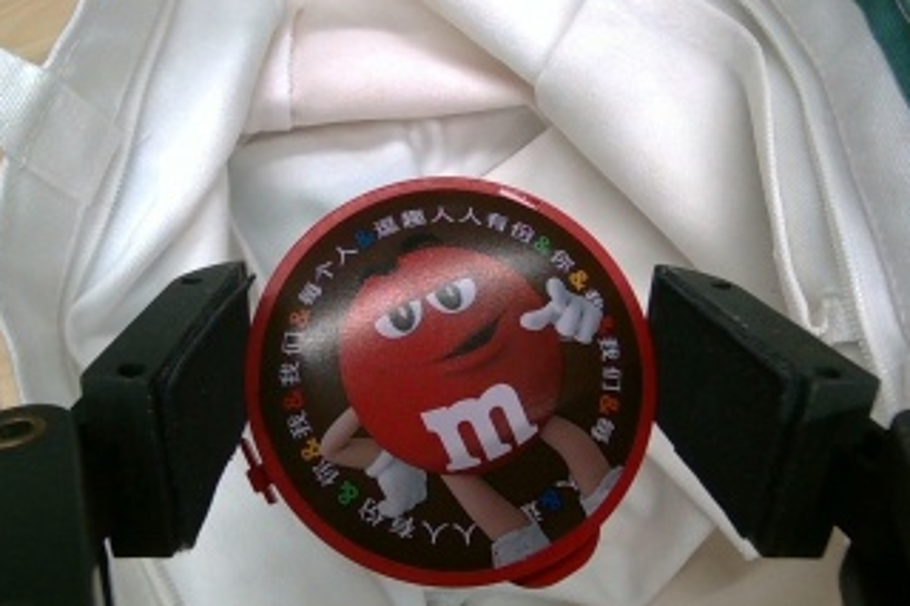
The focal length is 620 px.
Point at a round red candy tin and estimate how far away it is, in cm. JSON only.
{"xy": [447, 357], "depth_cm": 8.4}
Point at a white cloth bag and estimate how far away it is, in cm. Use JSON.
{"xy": [712, 101], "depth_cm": 19.5}
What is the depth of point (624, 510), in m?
0.201
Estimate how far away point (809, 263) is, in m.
0.159
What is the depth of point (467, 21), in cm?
21.2
